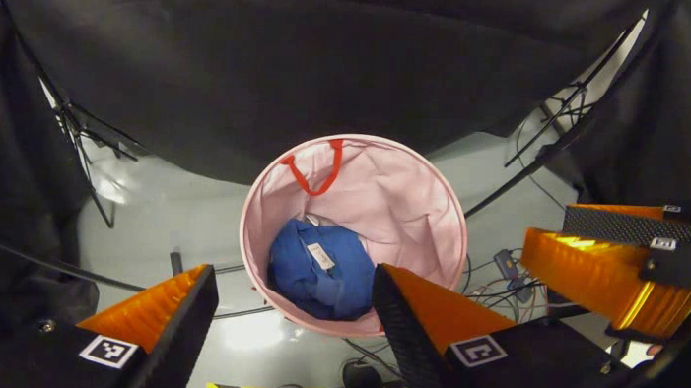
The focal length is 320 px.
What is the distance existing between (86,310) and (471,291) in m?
1.190

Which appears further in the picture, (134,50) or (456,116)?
(456,116)

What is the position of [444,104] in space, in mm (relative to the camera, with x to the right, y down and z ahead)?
(247, -236, 715)

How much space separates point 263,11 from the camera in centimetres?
43.2

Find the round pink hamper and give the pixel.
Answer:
(414, 207)

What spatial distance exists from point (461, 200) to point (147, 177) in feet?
3.614

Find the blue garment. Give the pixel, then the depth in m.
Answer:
(320, 269), 0.664 m

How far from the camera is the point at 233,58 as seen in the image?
1.685 feet

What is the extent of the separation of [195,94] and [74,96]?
335mm

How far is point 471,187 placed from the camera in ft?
3.593

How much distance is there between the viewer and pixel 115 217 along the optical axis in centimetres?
84.2

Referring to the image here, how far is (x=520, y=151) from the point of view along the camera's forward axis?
3.737 ft

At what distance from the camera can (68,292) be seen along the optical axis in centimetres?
58.1

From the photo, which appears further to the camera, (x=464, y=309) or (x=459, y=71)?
(x=459, y=71)

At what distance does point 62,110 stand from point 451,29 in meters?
0.939

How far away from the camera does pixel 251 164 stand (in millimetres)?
851

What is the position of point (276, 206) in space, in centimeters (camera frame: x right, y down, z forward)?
(-12.3, 2.7, 55.7)

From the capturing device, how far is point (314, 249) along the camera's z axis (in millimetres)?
684

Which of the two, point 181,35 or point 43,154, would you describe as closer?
point 181,35
